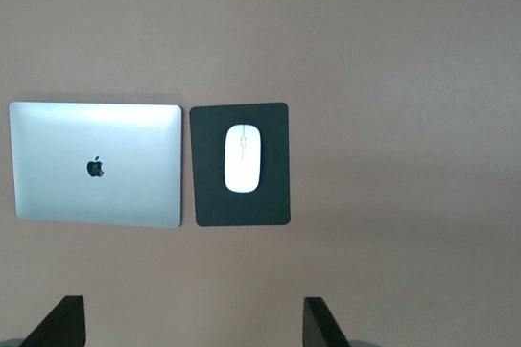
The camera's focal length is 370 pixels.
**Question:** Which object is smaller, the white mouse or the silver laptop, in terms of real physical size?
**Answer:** The white mouse

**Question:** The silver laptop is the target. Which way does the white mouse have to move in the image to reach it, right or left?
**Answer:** Left

